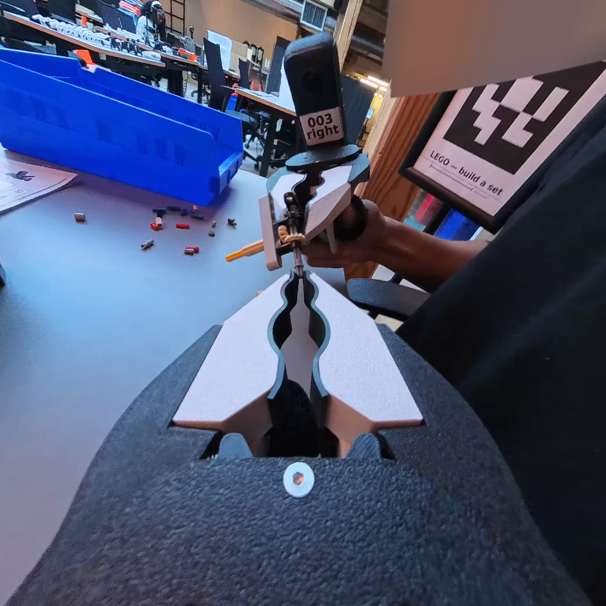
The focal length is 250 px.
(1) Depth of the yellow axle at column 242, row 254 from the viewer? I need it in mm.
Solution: Roughly 169 mm from the viewpoint.
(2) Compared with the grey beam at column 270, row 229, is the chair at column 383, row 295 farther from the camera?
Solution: Yes.
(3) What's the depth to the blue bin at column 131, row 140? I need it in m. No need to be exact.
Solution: That's 0.33 m.
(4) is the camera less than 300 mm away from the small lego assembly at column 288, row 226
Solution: Yes.
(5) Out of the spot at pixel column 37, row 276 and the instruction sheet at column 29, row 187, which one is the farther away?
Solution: The instruction sheet at column 29, row 187, by depth.
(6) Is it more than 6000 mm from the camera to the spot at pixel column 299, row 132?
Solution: No.
